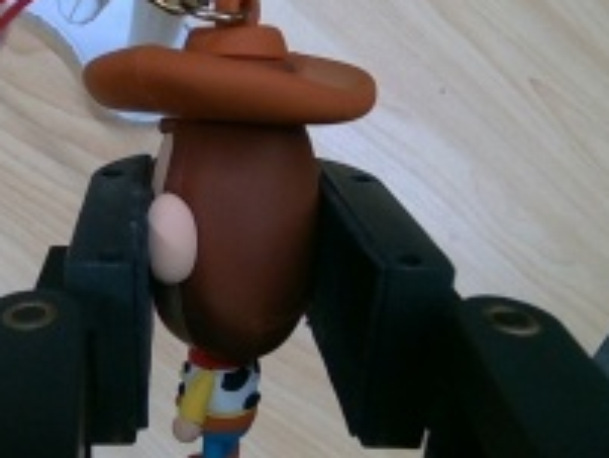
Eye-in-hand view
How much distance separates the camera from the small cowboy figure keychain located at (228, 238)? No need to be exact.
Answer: From the viewpoint of this photo, the small cowboy figure keychain located at (228, 238) is 90 millimetres away.
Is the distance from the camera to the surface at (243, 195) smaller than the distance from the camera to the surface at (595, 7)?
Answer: Yes.
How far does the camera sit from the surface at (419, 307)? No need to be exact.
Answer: The scene depth at the surface at (419, 307) is 80 millimetres.
